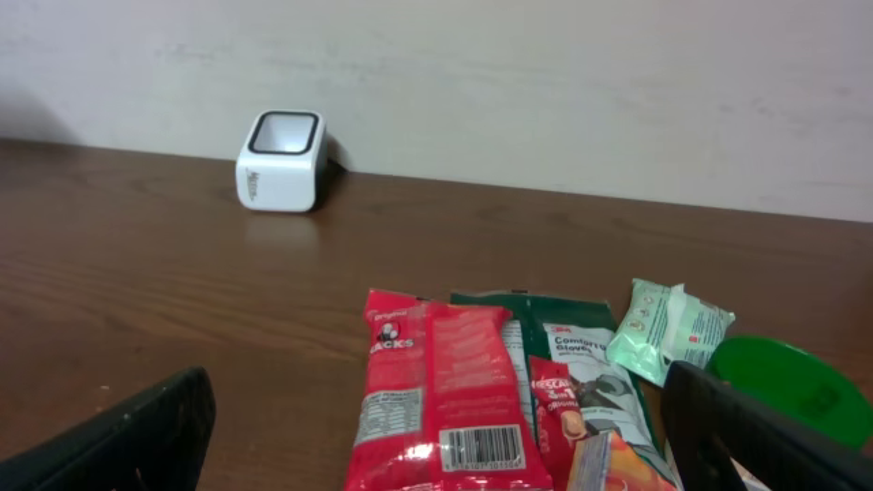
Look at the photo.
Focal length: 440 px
- Relative to the TCP, is the pale green wipes pack at (670, 328) off to the right? Reply YES or NO.
- YES
- Check whether the green-lidded bottle sits less than 30 cm away from the jaw tips. Reply YES or NO.
- YES
- Camera view: the white barcode scanner left or right of the gripper?
- left
- How far is the red sachet laterally from where the fingertips are? (Unit: centimeters)
- right by 7.9 cm
- gap between jaw tips and the dark green glove pack at (589, 356)? (Unit: centimeters)
- 26.2 cm
- From the tips of the fingers, how far is it to the red snack bag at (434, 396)? (Unit: centimeters)
- 17.3 cm
- The white barcode scanner — how far ahead of the fingertips along the approach axis? (Unit: centimeters)
- 40.7 cm
- I need the approach-axis distance from the fingertips to the pale green wipes pack at (670, 328). (Unit: centimeters)
- 20.8 cm
